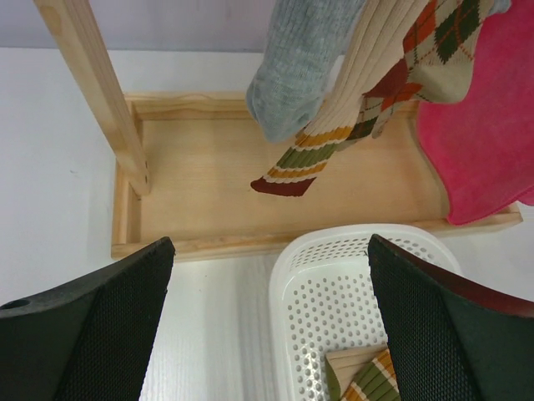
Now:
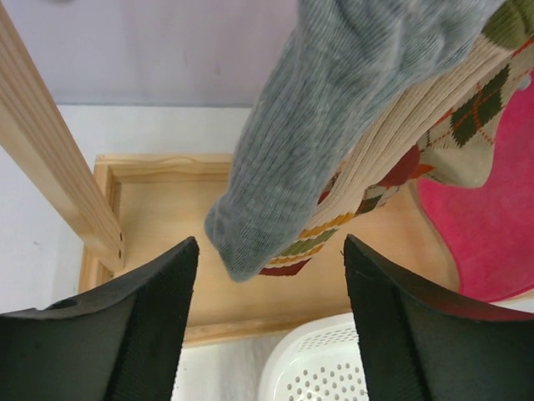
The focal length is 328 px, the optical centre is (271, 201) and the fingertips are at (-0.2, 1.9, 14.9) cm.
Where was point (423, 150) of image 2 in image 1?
[411, 68]
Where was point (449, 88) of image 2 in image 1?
out of view
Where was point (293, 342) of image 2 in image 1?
[297, 247]
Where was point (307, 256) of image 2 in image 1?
[312, 173]
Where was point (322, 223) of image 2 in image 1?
[324, 131]
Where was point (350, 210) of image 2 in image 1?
[348, 124]
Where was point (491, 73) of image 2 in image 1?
out of view
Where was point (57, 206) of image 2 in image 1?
[100, 119]
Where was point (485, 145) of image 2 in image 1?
[465, 61]
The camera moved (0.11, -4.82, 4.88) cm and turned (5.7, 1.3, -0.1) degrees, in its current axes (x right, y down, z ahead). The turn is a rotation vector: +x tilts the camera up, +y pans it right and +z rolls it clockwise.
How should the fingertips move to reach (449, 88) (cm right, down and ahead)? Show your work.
Same point in image 1: out of view, so can't triangulate
Depth by eye ≈ 14.3 cm
Right of the camera = (x − centre x) × depth ÷ focal length = (449 − 271) × 14.3 ÷ 328 = 7.8 cm
Down from the camera = (y − centre y) × depth ÷ focal length = (88 − 201) × 14.3 ÷ 328 = -4.9 cm
Offset = (right, down, depth) − fingertips = (7.8, -4.9, 14.3) − (-0.2, 1.9, 14.9) = (8.0, -6.8, -0.6) cm
Between the fingers? no
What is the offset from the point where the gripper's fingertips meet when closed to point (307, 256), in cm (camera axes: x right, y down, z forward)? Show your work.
Same point in image 1: (312, 173)
Lens distortion: small
Without the rotation = (312, 173) rotated by (-5.7, -1.3, 0.1) degrees = (304, 206)
Parallax in y = 206 − 256 = -50 px
Pixels from centre = 206 − 201 = 5 px
Depth = (focal length × move down − pixels from centre × move ahead) ÷ parallax = (328 × (-4.82) − 5 × 4.88) ÷ (-50) = (-1580.96 − 24.4) ÷ (-50) = -1605.36 ÷ (-50) = 32.1 cm
Right of the camera = (x − centre x) × depth ÷ focal length = (307 − 271) × 32.1 ÷ 328 = 3.5 cm
Down from the camera = (y − centre y) × depth ÷ focal length = (256 − 201) × 32.1 ÷ 328 = 5.4 cm
Offset = (right, down, depth) − fingertips = (3.5, 5.4, 32.1) − (-0.2, 1.9, 14.9) = (3.7, 3.5, 17.2) cm
Between the fingers? no
